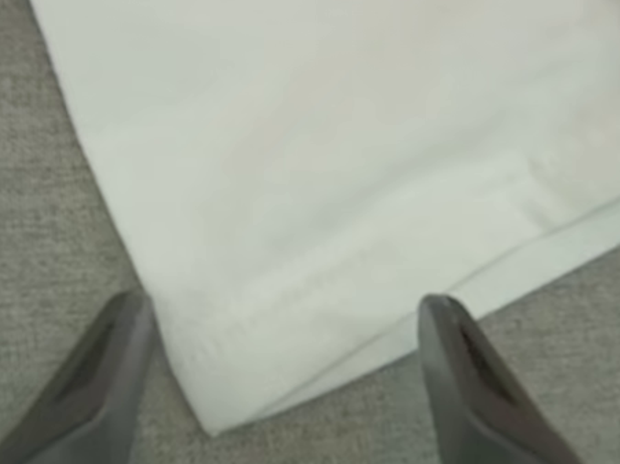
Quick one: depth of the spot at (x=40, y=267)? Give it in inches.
~4 in.
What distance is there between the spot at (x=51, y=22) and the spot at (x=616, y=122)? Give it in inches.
~4 in.
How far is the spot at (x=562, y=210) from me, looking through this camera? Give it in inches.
~5 in.
